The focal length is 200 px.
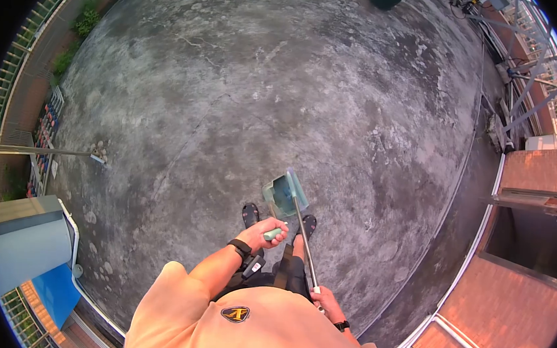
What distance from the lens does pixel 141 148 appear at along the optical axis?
116.1 centimetres

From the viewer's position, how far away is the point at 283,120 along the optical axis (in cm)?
123.1

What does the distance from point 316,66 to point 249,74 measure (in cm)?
45.8

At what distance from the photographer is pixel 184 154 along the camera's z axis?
1.205 metres

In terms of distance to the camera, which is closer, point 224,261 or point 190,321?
point 190,321

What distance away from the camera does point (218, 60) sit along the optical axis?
1.203 meters

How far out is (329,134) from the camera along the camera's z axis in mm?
1249

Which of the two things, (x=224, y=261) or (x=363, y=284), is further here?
(x=363, y=284)

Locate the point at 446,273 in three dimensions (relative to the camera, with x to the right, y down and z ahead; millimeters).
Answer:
(1601, 920, 1244)

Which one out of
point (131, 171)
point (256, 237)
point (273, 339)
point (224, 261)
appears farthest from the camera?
point (131, 171)

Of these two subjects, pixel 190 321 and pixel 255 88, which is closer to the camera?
pixel 190 321

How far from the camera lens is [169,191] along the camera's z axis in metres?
1.193

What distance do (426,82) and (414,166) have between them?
0.745 metres

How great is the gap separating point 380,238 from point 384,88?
1.089 meters

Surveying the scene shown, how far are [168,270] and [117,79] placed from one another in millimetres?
1750

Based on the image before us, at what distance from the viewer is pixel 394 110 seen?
48.78 inches

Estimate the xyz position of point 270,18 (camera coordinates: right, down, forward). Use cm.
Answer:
(-7.0, -117.9, 119.8)

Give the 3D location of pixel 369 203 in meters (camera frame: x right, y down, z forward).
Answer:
(0.609, 0.191, 1.241)

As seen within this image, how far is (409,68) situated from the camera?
3.987 feet

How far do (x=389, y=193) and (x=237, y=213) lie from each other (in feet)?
3.384

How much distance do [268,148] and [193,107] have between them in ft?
1.880

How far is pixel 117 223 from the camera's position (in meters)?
1.146

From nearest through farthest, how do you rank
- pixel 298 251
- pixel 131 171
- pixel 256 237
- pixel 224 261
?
1. pixel 224 261
2. pixel 256 237
3. pixel 298 251
4. pixel 131 171
